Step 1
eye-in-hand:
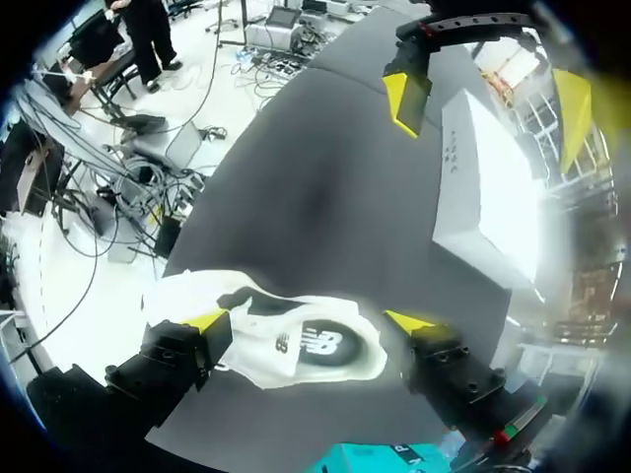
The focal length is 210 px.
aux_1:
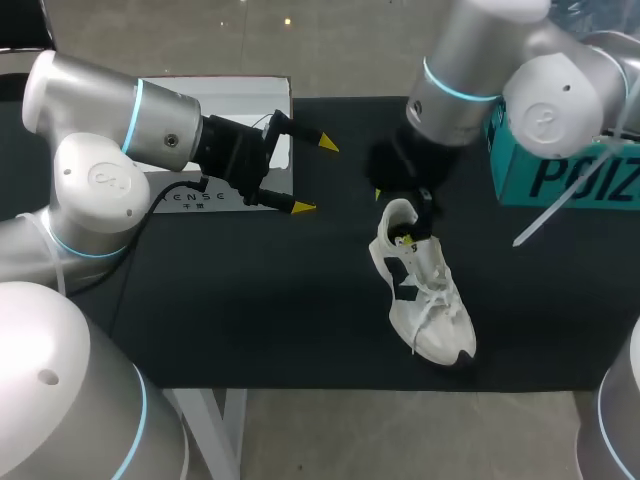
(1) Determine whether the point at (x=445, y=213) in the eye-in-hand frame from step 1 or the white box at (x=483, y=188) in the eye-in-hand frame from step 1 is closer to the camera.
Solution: white box at (x=483, y=188) in the eye-in-hand frame from step 1
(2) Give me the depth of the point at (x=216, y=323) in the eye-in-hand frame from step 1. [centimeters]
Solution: 8.9
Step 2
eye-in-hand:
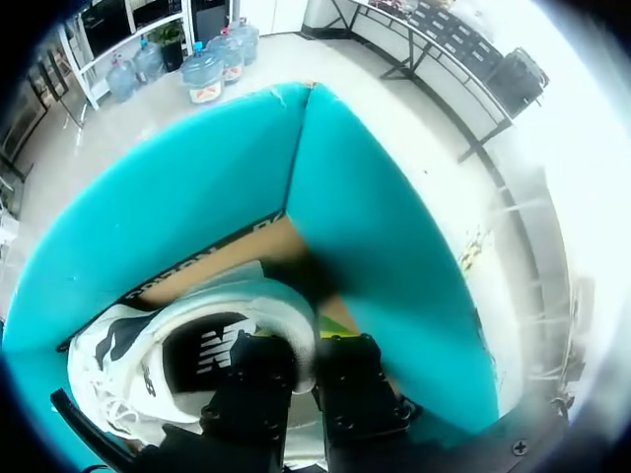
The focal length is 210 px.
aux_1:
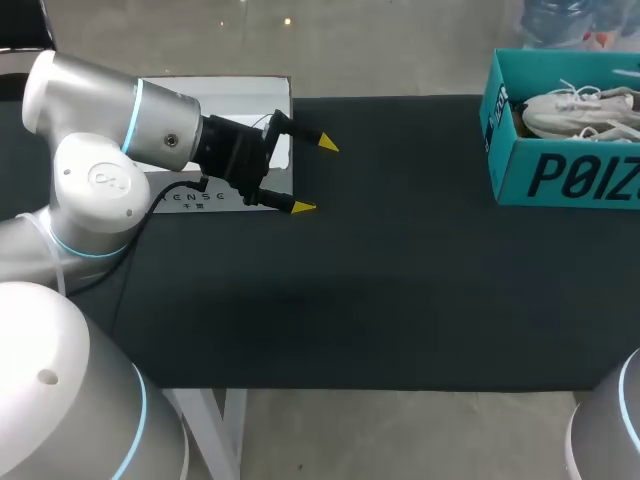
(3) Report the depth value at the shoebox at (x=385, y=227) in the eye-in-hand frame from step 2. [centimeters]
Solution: 9.3
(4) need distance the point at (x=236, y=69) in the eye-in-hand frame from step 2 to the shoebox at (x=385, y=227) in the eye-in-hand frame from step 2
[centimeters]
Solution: 167.3
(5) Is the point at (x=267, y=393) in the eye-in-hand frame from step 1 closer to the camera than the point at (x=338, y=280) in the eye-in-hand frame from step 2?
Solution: no
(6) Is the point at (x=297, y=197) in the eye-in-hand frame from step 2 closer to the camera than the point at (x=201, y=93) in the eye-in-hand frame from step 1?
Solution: yes
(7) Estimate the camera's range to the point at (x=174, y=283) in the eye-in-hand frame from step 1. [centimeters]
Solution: 19.8
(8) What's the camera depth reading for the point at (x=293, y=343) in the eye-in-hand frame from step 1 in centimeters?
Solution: 16.7
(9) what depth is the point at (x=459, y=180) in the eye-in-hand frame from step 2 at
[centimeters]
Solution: 139.6
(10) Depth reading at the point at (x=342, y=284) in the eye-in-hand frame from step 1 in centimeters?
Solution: 27.6
